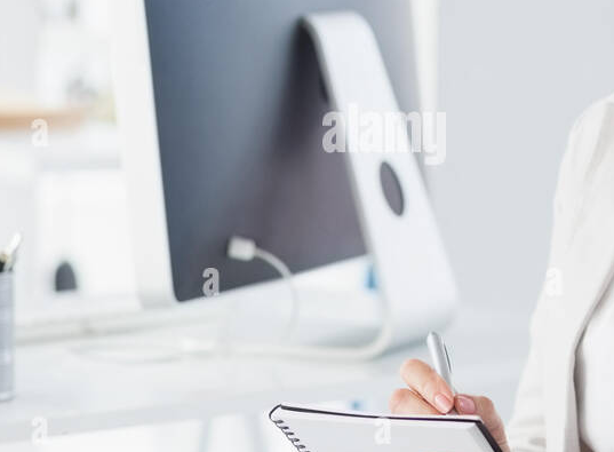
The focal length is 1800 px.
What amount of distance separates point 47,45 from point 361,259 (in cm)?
182

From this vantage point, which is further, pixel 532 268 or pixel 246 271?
pixel 532 268

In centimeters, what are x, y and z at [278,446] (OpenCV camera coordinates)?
(-7, 56, 459)

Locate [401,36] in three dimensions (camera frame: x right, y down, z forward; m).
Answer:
(0.12, -0.23, 2.19)

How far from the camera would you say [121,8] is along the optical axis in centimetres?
182

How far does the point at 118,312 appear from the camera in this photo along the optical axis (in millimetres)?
2182

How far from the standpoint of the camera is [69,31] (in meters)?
3.85

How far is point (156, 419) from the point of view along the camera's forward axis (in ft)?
5.85

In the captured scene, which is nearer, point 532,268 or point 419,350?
point 419,350

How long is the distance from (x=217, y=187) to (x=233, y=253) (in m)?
0.08

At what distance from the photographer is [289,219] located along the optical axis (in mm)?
2021

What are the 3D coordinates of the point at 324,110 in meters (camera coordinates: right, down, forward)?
(0.02, -0.13, 2.05)

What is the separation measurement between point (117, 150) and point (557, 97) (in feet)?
3.53

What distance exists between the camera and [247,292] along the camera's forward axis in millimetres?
2299

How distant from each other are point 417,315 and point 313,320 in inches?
8.2

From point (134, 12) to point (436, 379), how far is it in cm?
50

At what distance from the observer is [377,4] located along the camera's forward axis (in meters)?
2.14

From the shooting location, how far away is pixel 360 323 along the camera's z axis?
7.22ft

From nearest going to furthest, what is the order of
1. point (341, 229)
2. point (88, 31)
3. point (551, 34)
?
point (341, 229) < point (551, 34) < point (88, 31)

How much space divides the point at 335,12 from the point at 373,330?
0.39 metres

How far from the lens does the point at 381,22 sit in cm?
214

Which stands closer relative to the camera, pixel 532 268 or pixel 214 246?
pixel 214 246

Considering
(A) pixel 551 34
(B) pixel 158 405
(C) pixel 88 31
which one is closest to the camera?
(B) pixel 158 405
